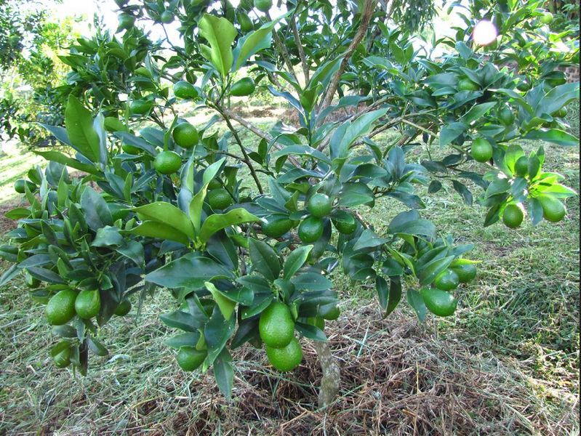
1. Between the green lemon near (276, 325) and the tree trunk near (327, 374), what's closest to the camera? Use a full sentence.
The green lemon near (276, 325) and the tree trunk near (327, 374) differ in depth, and the closer of them is the green lemon.
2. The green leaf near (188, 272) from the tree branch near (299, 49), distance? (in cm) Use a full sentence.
Going straight from the green leaf near (188, 272) to the tree branch near (299, 49) covers 59.8 cm.
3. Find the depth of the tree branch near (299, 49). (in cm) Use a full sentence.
In camera coordinates, the tree branch near (299, 49) has a depth of 102.0 cm.
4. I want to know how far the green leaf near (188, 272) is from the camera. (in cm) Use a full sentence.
From the lens, the green leaf near (188, 272) is about 56.7 cm away.
